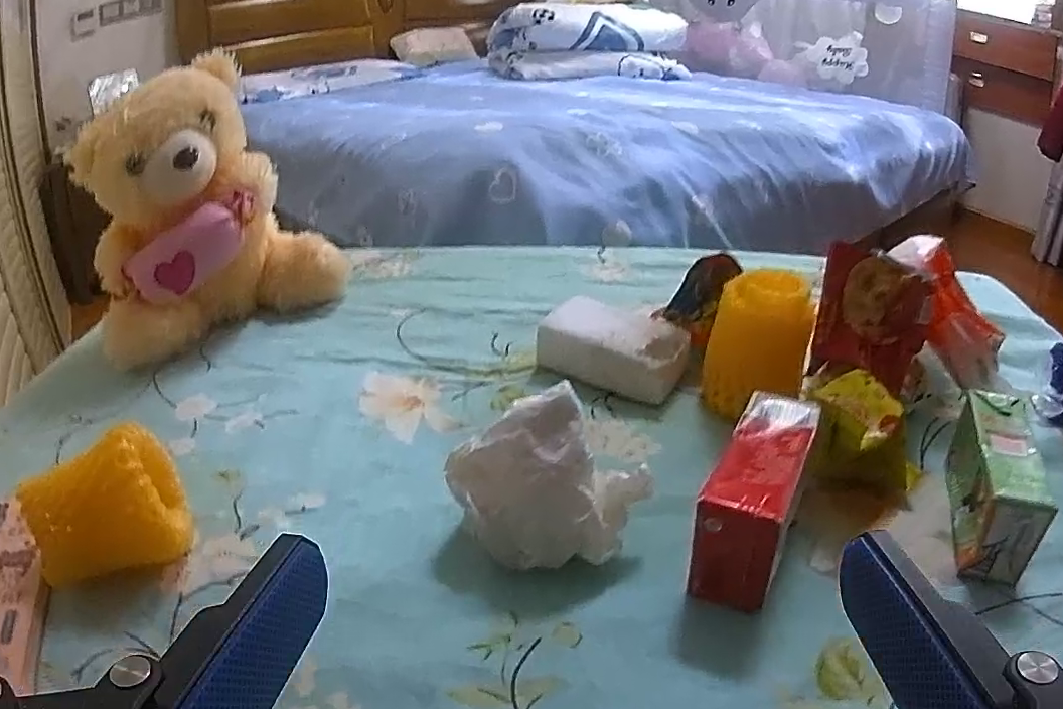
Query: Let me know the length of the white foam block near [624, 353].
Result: About 0.091 m.
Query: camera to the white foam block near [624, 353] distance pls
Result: About 0.353 m.
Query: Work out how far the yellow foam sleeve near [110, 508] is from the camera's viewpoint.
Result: About 0.201 m.
